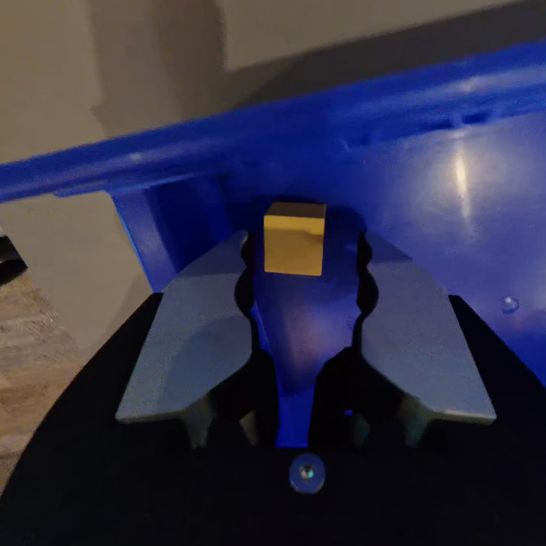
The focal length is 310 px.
- the blue bin at pixel column 460, row 141 depth value: 12.1 centimetres.
- sensor-to-yellow block at pixel column 293, row 240 distance: 12.8 centimetres.
- lens-to-point at column 395, row 538 distance: 4.4 centimetres.
- nearer the camera, the point at column 58, row 495 or the point at column 466, row 266: The point at column 58, row 495.
- the point at column 387, row 221 distance to camera: 14.2 centimetres.
- depth of the point at column 388, row 535: 4.4 centimetres.
- camera range to the point at column 292, row 371: 19.2 centimetres.
- distance camera to the point at column 196, row 213: 12.9 centimetres.
